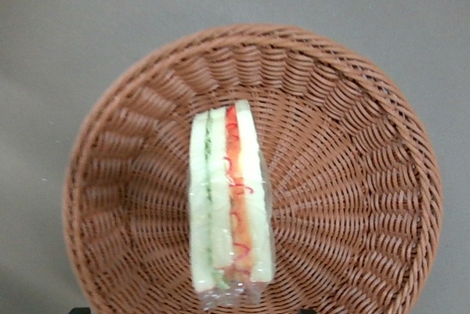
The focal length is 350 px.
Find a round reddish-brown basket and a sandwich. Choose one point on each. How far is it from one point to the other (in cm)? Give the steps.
Round reddish-brown basket: pixel (356, 207), depth ≈ 30.5 cm
Sandwich: pixel (230, 198), depth ≈ 22.4 cm
Offset across the image ≈ 11.1 cm
Depth offset = 30.5 - 22.4 = 8.1 cm
Straight-line distance = √(offset across the image² + depth offset²) = √(11.1² + 8.1²) = 13.7 cm
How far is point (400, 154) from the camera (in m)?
0.264
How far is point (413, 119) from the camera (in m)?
0.249
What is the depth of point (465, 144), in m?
0.307
